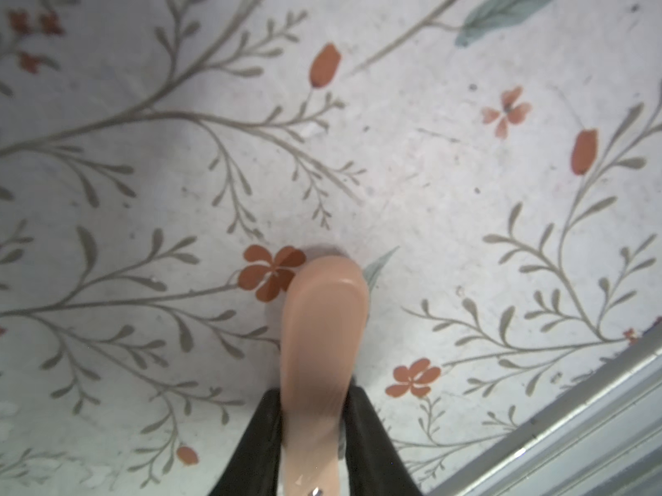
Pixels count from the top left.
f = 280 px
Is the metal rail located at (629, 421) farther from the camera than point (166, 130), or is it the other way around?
metal rail located at (629, 421)

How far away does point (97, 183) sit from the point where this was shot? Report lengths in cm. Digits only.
6.4

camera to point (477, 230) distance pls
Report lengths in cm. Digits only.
8.2

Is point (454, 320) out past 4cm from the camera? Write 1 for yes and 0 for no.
1

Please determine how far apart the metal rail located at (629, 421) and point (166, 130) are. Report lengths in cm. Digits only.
19.9

